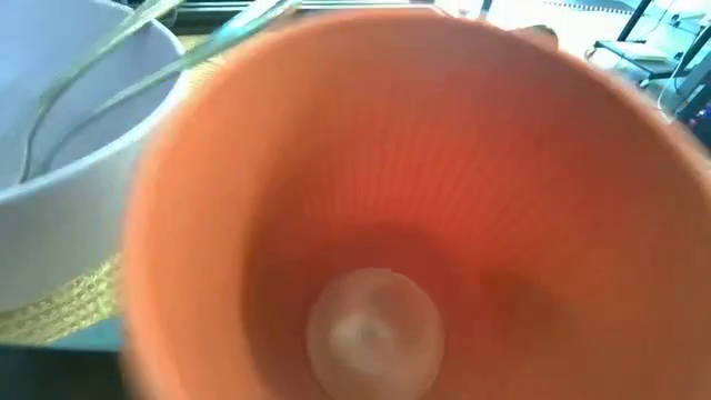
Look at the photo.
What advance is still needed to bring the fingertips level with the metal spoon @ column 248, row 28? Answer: 4.4 cm
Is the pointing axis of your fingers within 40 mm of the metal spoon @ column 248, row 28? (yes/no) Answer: no
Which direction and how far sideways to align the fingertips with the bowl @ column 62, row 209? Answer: left by 8.8 cm
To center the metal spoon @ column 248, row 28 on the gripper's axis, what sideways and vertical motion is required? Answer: left by 5.1 cm, up by 6.8 cm
